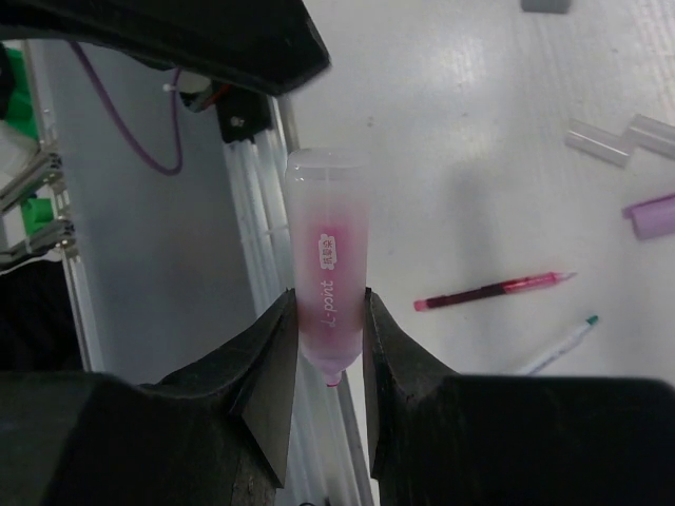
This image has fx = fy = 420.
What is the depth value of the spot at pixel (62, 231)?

0.697 m

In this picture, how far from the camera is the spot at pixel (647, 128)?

0.250 m

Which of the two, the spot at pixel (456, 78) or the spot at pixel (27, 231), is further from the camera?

The spot at pixel (27, 231)

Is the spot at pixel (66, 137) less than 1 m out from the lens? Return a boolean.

True

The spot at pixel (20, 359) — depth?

0.843 m

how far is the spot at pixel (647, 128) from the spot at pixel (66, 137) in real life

0.804 m

